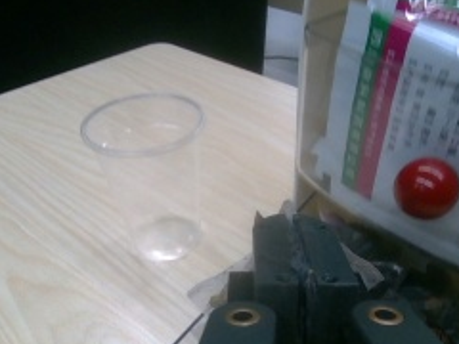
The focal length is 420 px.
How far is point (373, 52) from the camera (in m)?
0.117
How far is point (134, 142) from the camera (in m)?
0.261
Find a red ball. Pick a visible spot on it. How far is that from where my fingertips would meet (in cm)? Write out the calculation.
Where the fingertips would meet: at (282, 251), depth ≈ 11.2 cm
Red ball: at (427, 188), depth ≈ 11.2 cm
Forward = object depth - fingertip depth = 11.2 - 11.2 = 0.0 cm
Right of the fingertips ≈ 3.9 cm
Down from the fingertips ≈ -1.7 cm
Straight-line distance = sqrt(forward^2 + right^2 + down^2) = sqrt(0.0^2 + 3.9^2 + (-1.7)^2) = 4.3 cm
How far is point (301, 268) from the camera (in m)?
0.089
